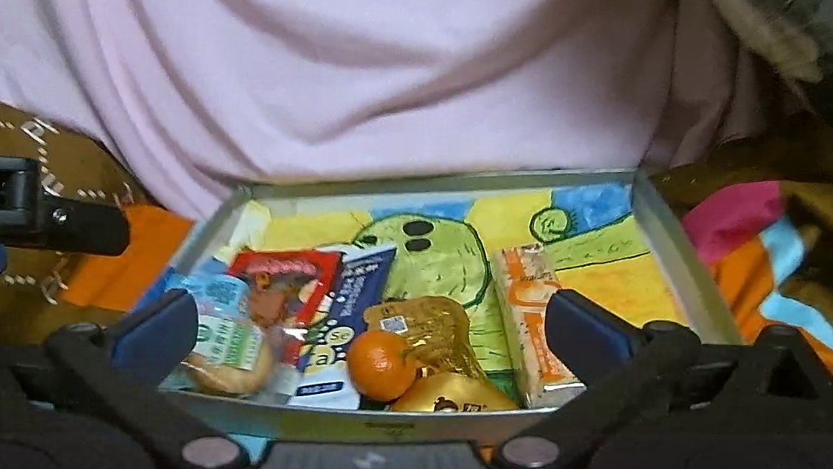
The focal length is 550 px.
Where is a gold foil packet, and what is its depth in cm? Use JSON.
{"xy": [434, 323], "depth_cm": 30.3}
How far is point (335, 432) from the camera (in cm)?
24.5
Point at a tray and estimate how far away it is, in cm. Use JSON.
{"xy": [283, 423], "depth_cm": 24.8}
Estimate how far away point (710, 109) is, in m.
0.429
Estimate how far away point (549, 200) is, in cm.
43.6
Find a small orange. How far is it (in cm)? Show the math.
Position in the image: (381, 366)
Edges: (352, 384), (409, 346)
Size in the image = √((409 − 352)² + (384 − 346)²) = 69 px
Physical size ≈ 3.4 cm
Distance = focal length × physical size ÷ size in the image = 550 × 3.4 ÷ 69 = 27.1 cm
